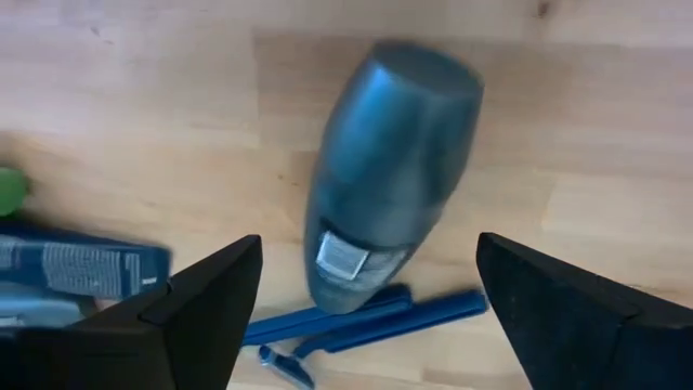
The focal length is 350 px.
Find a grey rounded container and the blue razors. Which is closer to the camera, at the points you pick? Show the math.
Grey rounded container: pixel (387, 168), depth: about 10.1 cm
Blue razors: pixel (357, 323), depth: about 17.4 cm
Depths: 10.1 < 17.4
Closer to the camera: grey rounded container
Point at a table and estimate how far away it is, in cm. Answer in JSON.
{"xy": [606, 129], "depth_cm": 12.1}
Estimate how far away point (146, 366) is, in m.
0.053
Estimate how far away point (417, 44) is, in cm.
11.6
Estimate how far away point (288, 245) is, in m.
0.164
